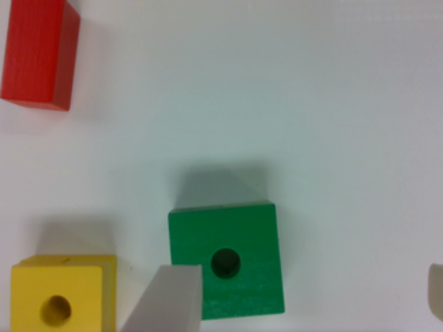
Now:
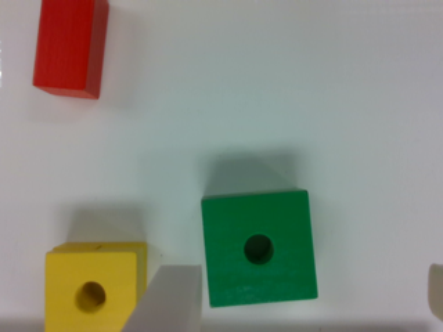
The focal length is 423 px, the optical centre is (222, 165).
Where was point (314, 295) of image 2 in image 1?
[281, 309]
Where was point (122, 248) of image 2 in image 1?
[89, 261]
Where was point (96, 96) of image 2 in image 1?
[65, 108]
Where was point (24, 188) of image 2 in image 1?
out of view
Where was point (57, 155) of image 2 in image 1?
[27, 167]
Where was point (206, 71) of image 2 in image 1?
[178, 83]
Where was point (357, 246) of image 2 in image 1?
[327, 259]
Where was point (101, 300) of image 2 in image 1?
[67, 314]
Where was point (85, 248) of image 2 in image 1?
[52, 261]
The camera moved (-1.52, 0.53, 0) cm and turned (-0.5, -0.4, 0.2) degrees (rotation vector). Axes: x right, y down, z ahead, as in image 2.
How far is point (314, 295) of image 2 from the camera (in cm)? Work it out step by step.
Match in image 1: (281, 309)
Lens distortion: small
Corrected for the turn = (281, 309) rotated by (0.5, 0.4, -0.2) degrees = (284, 305)
Shift in x = 284 - 314 = -30 px
Pixels from centre = 284 - 222 = 62 px
Depth = (focal length * move right - pixels from centre * move ahead) / shift = (423 * (-1.52) - 62 * 0) / (-30) = (-642.96 - 0) / (-30) = -642.96 / (-30) = 21.4 cm
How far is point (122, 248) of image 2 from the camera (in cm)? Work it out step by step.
Match in image 1: (89, 261)
Lens distortion: small
Corrected for the turn = (89, 261) rotated by (0.5, 0.4, -0.2) degrees = (93, 257)
Shift in x = 93 - 122 = -29 px
Pixels from centre = 93 - 222 = -129 px
Depth = (focal length * move right - pixels from centre * move ahead) / shift = (423 * (-1.52) - (-129) * 0) / (-29) = (-642.96 - 0) / (-29) = -642.96 / (-29) = 22.2 cm
